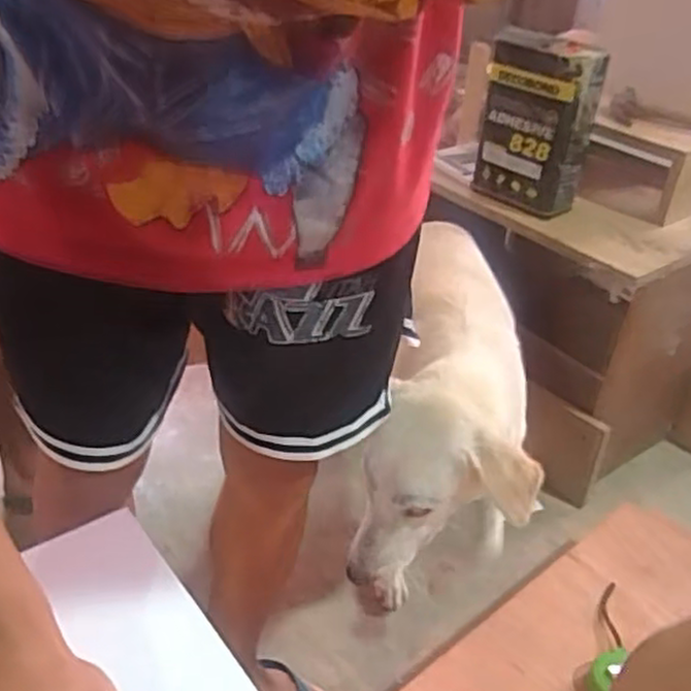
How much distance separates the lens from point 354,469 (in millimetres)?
1406

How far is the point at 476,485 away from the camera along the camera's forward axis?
0.711m

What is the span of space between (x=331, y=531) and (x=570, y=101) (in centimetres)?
78.5

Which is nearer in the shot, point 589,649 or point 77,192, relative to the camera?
point 77,192

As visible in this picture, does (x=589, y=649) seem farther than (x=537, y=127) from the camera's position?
No

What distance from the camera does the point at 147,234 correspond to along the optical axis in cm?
55.1

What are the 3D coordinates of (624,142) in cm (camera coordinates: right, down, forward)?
(46.8, -33.4, 133.4)

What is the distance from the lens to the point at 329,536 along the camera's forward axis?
1261mm

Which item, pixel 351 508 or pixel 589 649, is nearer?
pixel 589 649

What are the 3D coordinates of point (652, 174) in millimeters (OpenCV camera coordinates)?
(546, -297, 1407)

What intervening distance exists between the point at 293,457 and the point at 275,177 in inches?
10.62

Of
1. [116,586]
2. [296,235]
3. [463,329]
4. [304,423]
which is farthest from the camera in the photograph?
[463,329]

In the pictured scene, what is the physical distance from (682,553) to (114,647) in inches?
42.57

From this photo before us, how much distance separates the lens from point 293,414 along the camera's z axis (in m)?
0.672

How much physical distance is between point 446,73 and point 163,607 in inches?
15.70

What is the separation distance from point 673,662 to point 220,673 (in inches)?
8.42

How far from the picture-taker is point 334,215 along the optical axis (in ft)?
1.801

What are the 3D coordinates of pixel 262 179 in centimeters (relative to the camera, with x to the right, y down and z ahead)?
(-5.8, -11.3, 54.6)

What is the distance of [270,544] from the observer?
30.75 inches

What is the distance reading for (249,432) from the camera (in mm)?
697

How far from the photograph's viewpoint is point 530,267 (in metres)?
1.924

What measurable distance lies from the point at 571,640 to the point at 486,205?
30.64 inches

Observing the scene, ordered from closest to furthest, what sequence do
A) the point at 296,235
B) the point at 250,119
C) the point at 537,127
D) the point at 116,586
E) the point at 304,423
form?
the point at 116,586
the point at 250,119
the point at 296,235
the point at 304,423
the point at 537,127
